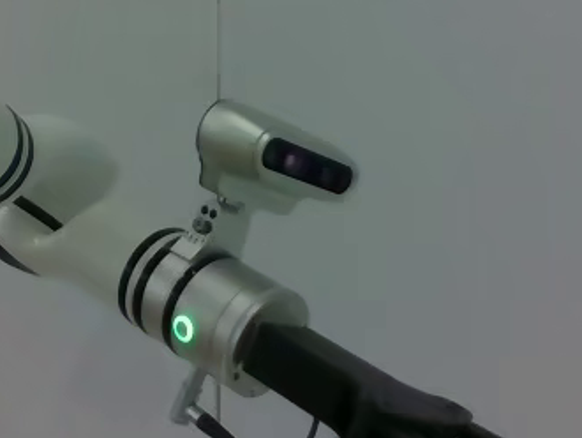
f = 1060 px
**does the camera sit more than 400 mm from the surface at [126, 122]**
Yes

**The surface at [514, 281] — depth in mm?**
About 826 mm

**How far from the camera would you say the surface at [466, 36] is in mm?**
About 801 mm

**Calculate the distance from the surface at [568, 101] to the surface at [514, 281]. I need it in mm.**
About 142 mm

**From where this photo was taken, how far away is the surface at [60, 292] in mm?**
About 757 mm

